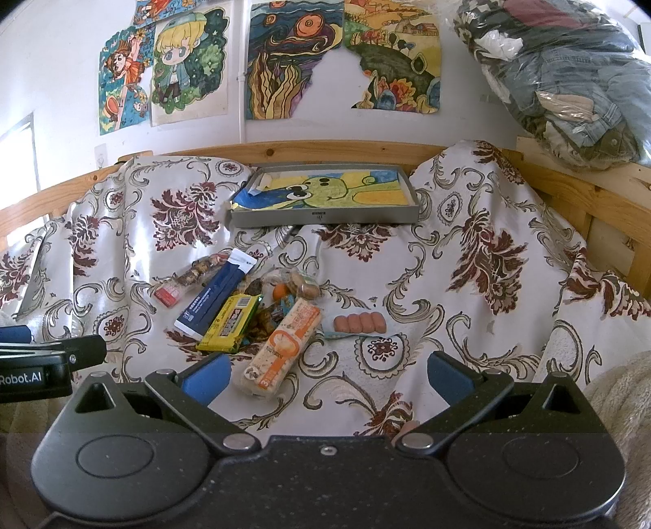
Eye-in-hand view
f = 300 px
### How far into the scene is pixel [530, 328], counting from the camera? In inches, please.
10.3 inches

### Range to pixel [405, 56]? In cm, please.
61.8 centimeters

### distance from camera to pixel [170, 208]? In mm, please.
525 millimeters

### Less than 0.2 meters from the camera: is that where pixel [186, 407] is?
yes

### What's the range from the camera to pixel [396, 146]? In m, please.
0.678 meters

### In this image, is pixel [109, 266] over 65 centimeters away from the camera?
no

